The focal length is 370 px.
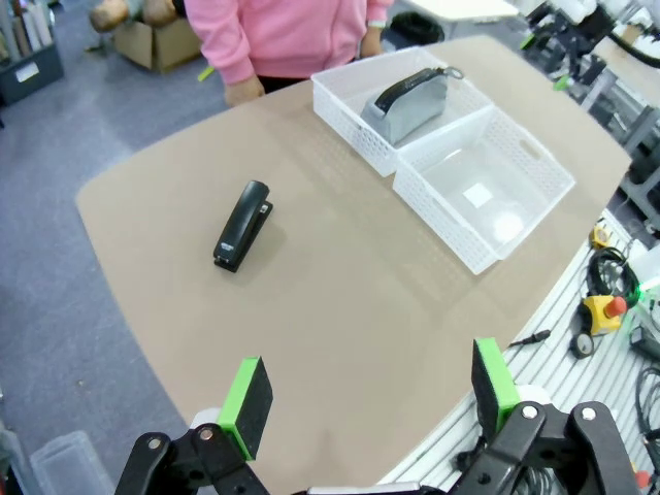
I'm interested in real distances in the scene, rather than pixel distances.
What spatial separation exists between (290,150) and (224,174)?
0.117m

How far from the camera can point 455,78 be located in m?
0.672

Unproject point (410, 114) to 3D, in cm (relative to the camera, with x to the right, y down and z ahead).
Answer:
(14.3, -24.9, 63.2)

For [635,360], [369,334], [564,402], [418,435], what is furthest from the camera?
[635,360]

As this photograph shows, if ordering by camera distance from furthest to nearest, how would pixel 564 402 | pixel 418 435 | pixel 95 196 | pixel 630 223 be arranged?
1. pixel 630 223
2. pixel 564 402
3. pixel 95 196
4. pixel 418 435

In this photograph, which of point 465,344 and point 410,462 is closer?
point 465,344

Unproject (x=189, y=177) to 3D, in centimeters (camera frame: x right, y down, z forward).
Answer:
(-21.9, -11.7, 54.2)

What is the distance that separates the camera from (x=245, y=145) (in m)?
0.589

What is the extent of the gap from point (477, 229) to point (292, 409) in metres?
0.394

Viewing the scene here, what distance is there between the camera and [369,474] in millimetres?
380

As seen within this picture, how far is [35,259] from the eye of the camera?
133.0 cm

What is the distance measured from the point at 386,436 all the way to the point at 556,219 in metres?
0.508

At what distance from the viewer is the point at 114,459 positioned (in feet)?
3.345

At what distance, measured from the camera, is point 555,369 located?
24.39 inches

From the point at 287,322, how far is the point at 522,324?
1.130 ft

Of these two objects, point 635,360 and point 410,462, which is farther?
point 635,360

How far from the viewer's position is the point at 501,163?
666 mm

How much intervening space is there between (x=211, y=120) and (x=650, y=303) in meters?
1.056

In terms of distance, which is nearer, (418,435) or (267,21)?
(418,435)

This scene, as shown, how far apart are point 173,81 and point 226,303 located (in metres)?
2.071

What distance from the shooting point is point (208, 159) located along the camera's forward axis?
1.853ft

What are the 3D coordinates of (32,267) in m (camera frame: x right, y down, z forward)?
(-1.351, 0.064, 1.308)

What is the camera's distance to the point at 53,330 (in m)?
1.199
